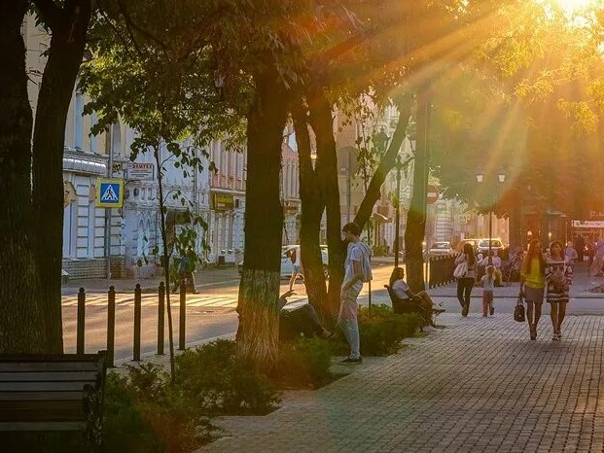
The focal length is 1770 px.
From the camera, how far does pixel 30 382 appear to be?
11938 mm

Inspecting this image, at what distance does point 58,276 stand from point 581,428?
5414 mm

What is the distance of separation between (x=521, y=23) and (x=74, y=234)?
44.1 meters

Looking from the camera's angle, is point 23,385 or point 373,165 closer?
point 23,385

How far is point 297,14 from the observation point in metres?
15.1

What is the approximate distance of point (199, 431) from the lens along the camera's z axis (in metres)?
15.7

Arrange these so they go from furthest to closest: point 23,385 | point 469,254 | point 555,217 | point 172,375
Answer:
point 555,217 > point 469,254 > point 172,375 > point 23,385

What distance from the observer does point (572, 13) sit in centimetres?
3353

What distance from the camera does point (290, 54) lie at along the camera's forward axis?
15674 mm

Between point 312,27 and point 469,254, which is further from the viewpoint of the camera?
point 469,254

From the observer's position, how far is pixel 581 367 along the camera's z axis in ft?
83.1

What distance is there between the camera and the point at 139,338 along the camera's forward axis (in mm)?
27333

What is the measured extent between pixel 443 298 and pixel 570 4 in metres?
22.2

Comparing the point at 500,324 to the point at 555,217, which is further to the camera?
the point at 555,217

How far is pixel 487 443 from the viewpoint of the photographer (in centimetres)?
1517

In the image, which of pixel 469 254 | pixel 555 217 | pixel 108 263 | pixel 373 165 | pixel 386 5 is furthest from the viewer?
pixel 555 217

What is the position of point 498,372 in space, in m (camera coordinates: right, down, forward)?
(2.68, 2.00, 24.03)

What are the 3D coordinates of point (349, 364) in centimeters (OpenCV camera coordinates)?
(68, 198, 2535)

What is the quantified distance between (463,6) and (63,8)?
40.8ft

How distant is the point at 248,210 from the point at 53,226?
6.87 m

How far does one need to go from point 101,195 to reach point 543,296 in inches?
677

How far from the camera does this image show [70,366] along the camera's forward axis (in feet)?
39.3

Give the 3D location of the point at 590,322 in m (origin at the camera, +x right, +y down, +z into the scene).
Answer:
(6.70, 2.22, 40.86)
